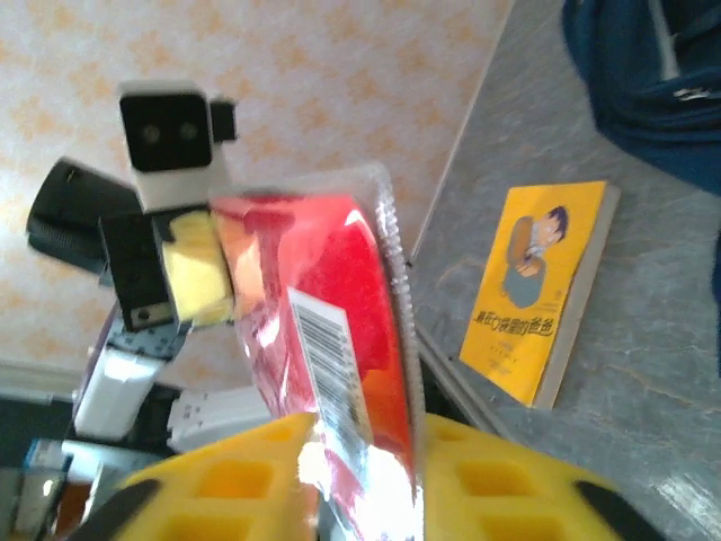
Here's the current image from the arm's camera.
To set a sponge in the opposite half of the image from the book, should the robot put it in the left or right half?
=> Left.
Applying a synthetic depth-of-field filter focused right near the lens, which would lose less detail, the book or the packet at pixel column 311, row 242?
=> The packet.
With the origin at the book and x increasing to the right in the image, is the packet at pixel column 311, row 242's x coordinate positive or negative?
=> Negative.
